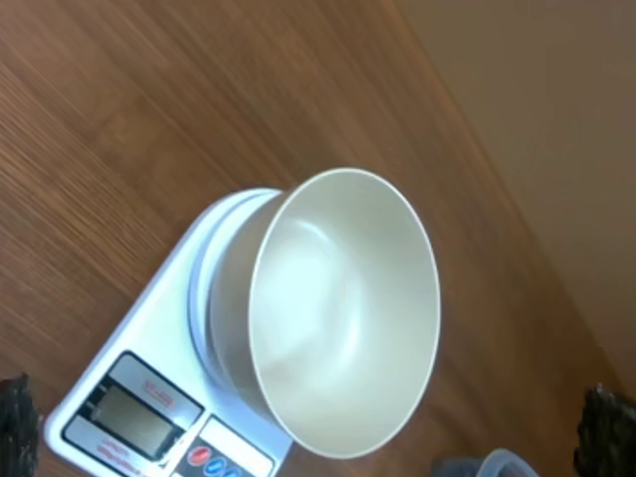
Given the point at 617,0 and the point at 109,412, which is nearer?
the point at 109,412

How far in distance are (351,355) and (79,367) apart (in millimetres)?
177

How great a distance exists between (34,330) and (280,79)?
9.88 inches

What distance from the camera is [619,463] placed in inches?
3.51

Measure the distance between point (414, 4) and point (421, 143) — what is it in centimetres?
13.4

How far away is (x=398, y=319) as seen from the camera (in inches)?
16.00

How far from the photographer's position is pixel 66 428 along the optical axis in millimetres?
305

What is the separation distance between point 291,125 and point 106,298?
195 millimetres

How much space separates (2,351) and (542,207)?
58.1 cm

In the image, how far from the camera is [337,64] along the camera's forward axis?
0.491 metres

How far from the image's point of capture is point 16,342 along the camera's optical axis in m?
0.306

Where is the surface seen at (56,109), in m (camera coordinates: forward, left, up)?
(0.325, 0.149, 0.074)

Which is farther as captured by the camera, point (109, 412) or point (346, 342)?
point (346, 342)

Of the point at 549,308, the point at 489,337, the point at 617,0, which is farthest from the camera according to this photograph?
the point at 549,308

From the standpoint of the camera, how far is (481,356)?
0.630 metres

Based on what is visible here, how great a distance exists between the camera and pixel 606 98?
0.532m

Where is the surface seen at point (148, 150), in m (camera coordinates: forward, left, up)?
(0.364, 0.107, 0.056)

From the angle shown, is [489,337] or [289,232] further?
[489,337]

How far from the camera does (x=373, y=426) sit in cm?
36.0

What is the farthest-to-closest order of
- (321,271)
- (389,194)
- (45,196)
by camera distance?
(321,271)
(389,194)
(45,196)

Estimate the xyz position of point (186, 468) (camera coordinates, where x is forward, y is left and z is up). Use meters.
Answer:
(0.352, 0.079, -0.138)

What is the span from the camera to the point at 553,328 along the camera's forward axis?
0.752 metres

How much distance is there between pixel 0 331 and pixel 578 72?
1.655 feet
